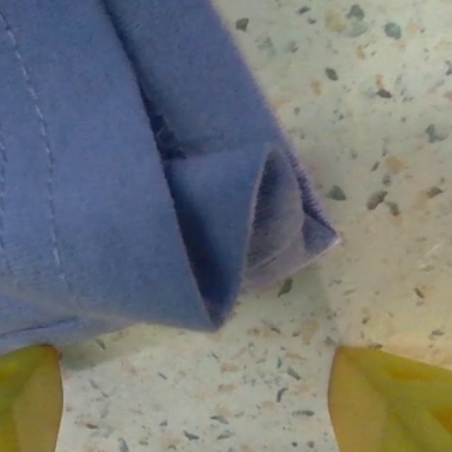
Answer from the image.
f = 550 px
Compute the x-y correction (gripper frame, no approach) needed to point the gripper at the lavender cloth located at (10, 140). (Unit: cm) 2.7 to the left, then 4.1 up
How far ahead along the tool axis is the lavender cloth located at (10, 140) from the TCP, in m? 0.005
